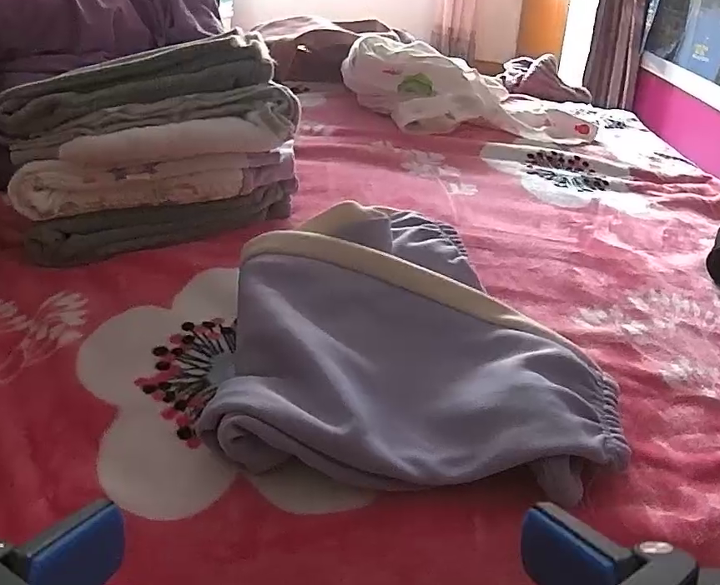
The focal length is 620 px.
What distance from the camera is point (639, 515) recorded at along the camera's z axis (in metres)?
0.323

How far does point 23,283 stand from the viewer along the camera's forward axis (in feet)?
1.525

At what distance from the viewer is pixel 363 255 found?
41.4 centimetres

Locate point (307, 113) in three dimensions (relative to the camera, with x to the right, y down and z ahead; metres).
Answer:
(-0.072, -0.255, 0.856)

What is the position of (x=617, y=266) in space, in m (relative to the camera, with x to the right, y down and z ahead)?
(0.247, -0.030, 0.560)

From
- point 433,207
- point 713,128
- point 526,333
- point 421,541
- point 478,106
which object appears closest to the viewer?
point 421,541

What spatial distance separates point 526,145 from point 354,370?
59.4 cm

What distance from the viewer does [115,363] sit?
0.388 metres

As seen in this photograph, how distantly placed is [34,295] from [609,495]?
0.443m

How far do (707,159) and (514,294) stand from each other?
1.652 m

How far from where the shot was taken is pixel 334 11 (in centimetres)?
319.8

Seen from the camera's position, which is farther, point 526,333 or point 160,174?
point 160,174

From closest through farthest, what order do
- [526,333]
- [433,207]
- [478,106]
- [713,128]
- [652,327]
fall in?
[526,333], [652,327], [433,207], [478,106], [713,128]

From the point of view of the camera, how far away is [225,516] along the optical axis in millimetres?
306

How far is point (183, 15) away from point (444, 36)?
113.66 inches

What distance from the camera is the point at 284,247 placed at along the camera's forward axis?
0.414 meters

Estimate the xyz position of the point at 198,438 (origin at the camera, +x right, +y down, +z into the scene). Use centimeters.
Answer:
(-9.4, 8.4, 34.6)

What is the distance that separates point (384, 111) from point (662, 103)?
1582 mm

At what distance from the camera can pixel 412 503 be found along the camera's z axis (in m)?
0.324

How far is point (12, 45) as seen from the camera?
0.597 m

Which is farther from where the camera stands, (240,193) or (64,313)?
(240,193)

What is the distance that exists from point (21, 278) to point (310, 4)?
3118 mm

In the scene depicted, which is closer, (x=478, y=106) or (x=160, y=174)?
(x=160, y=174)
